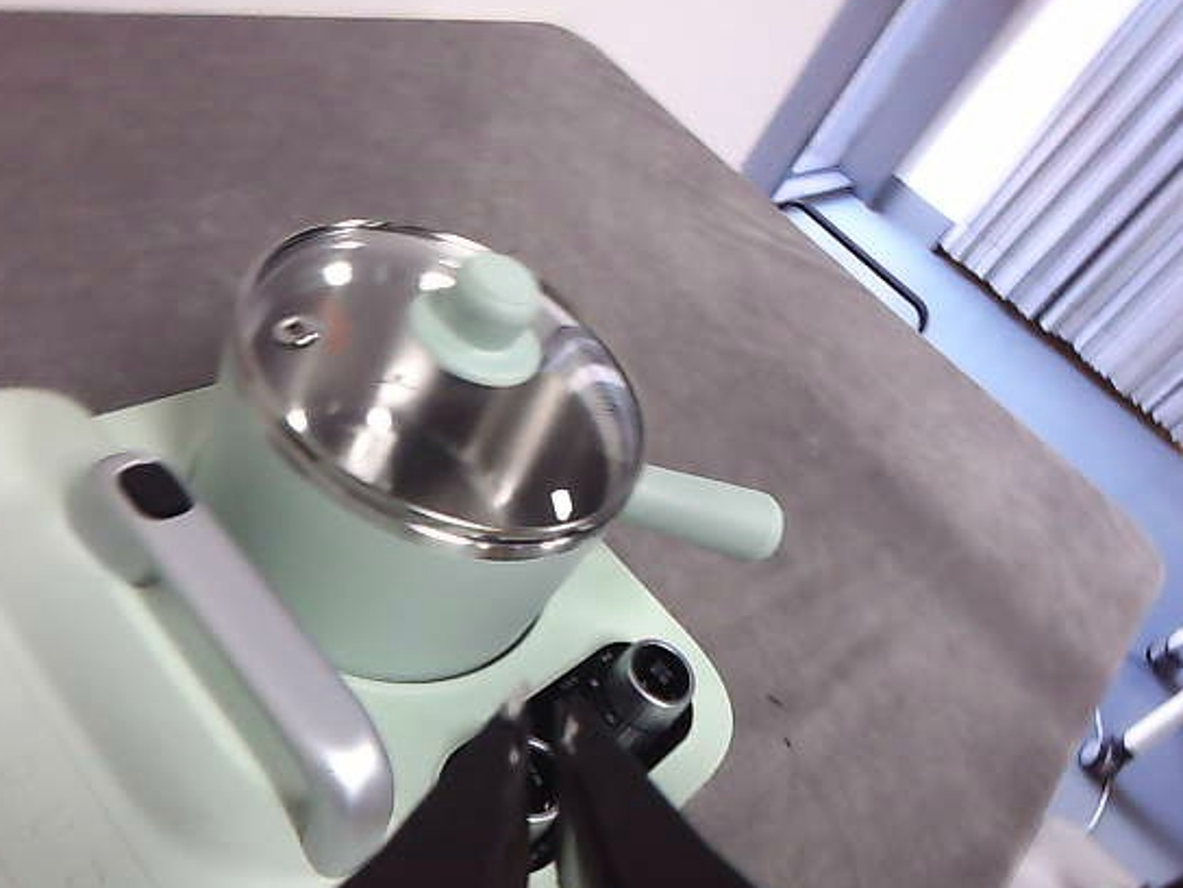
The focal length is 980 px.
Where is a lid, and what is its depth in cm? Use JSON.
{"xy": [407, 362], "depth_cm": 33.8}
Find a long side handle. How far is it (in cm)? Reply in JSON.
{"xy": [727, 516], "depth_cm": 42.2}
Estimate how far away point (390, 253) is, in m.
0.372
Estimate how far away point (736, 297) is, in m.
0.816
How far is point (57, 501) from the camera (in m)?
0.321
